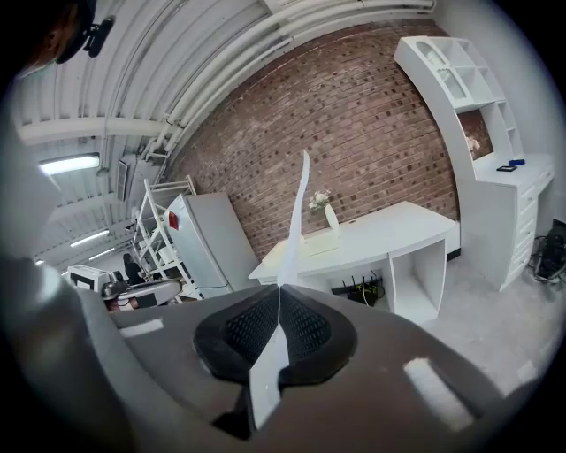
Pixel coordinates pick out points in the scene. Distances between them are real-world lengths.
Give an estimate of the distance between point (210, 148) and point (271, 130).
About 84.7 centimeters.
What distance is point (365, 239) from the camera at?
About 68.1 centimeters.
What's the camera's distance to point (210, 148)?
About 141.6 centimeters.
